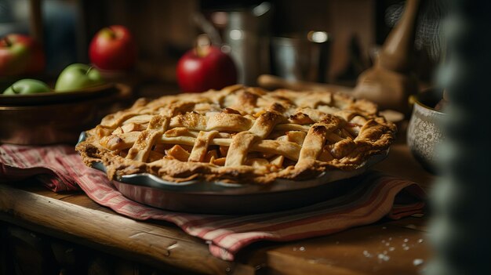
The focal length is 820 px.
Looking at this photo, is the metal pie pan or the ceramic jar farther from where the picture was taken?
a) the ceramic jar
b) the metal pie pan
a
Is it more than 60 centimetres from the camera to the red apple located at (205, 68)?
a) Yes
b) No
a
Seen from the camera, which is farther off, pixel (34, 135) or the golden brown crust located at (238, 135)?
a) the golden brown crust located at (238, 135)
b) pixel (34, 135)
b
